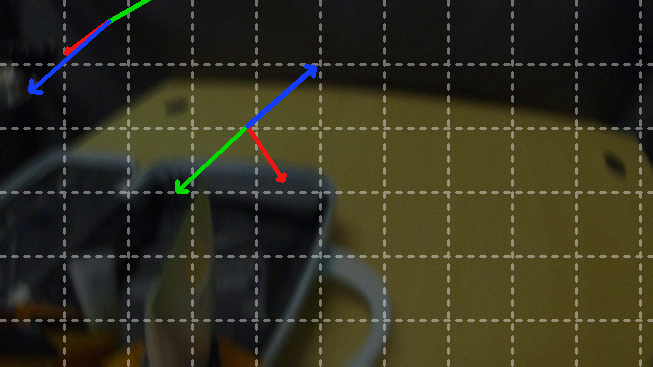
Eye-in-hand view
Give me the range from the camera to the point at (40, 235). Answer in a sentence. The point at (40, 235) has a depth from the camera of 362 millimetres.
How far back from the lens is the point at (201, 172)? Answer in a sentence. The point at (201, 172) has a depth from the camera of 398 millimetres.
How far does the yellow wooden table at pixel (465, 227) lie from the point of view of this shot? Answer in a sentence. The yellow wooden table at pixel (465, 227) has a depth from the camera of 406 millimetres.
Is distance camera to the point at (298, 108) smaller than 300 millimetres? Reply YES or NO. NO
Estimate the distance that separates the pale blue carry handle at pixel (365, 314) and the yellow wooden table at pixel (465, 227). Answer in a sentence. distance from the pale blue carry handle at pixel (365, 314) to the yellow wooden table at pixel (465, 227) is roughly 173 millimetres
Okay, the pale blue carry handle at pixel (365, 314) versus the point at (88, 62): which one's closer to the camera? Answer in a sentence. For the pale blue carry handle at pixel (365, 314) versus the point at (88, 62), closer to the camera is the pale blue carry handle at pixel (365, 314).
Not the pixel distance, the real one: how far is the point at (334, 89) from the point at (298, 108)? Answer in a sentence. The distance separating the point at (334, 89) and the point at (298, 108) is roughly 99 millimetres.
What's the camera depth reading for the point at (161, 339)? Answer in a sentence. The camera is separated from the point at (161, 339) by 90 millimetres.
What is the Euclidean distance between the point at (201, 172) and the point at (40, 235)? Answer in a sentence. The real-world distance between the point at (201, 172) and the point at (40, 235) is approximately 258 millimetres.
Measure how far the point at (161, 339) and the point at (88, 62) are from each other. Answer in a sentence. The distance of the point at (161, 339) from the point at (88, 62) is about 912 millimetres.
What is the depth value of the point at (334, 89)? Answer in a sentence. The depth of the point at (334, 89) is 686 millimetres.
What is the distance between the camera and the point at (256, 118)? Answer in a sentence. The image puts the point at (256, 118) at a depth of 632 millimetres.
